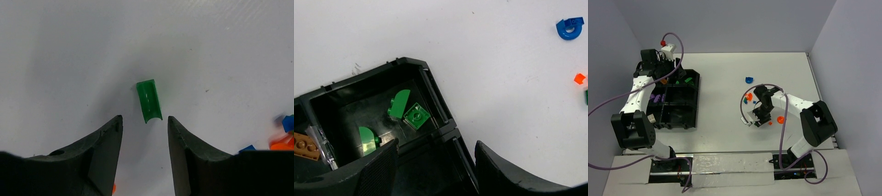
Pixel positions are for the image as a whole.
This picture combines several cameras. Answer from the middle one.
width of the blue arch at [569, 28] in scene (cm): 4.9
